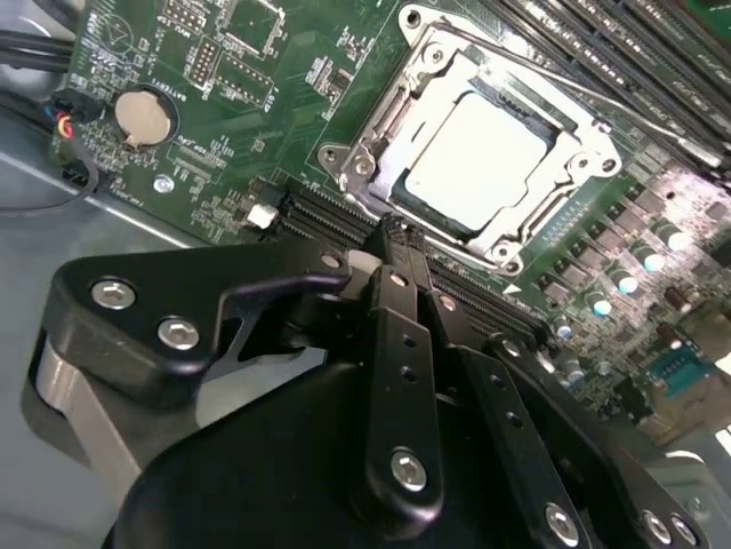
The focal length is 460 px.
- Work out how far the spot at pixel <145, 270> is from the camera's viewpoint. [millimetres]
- Estimated at 78 millimetres.
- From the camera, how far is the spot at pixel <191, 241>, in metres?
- That's 0.196 metres.
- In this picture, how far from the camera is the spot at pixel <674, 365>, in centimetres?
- About 22.5 centimetres from the camera.
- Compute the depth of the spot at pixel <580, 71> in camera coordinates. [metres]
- I'd say 0.157 metres.
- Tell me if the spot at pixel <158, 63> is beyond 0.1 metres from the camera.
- Yep
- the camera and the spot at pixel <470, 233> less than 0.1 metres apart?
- Nope
